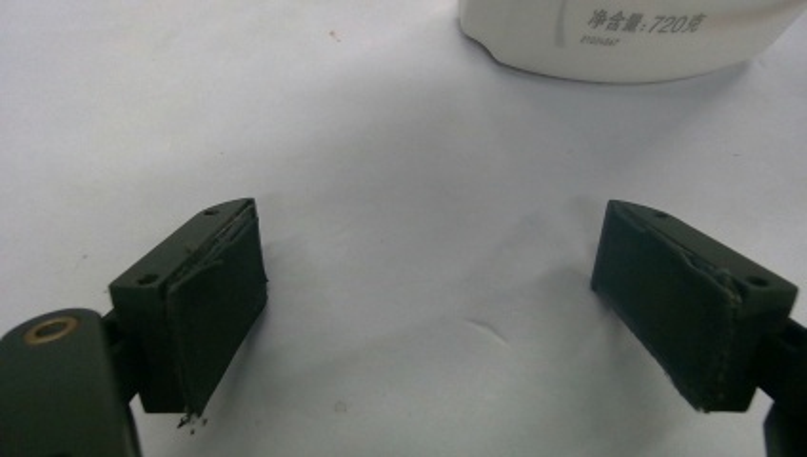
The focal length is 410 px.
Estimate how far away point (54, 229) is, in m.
0.107
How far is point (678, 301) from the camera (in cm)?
6.9
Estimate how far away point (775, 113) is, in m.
0.127
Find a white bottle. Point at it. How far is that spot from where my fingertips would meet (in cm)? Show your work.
Where the fingertips would meet: pixel (440, 236), depth ≈ 11.2 cm
White bottle: pixel (589, 40), depth ≈ 11.4 cm
Ahead = object depth - fingertip depth = 11.4 - 11.2 = 0.2 cm
Right of the fingertips ≈ 4.1 cm
Down from the fingertips ≈ -5.4 cm
Distance = √(ahead² + right² + down²) = √(0.2² + 4.1² + (-5.4)²) = 6.8 cm
